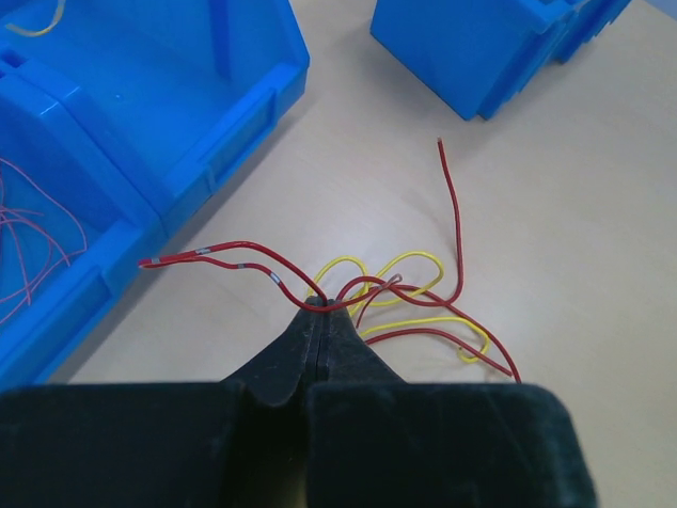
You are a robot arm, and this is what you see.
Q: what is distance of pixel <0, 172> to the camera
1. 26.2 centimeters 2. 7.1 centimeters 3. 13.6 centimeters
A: 1
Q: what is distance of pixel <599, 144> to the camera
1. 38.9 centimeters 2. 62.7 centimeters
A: 1
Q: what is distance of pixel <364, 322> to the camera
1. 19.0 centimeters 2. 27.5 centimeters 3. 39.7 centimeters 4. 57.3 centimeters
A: 2
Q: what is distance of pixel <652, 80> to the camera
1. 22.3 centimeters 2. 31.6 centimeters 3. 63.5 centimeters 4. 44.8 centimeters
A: 4
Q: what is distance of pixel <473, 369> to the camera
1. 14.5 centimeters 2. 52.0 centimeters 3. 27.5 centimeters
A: 3
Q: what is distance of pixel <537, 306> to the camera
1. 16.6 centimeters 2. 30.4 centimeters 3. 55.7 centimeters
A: 2
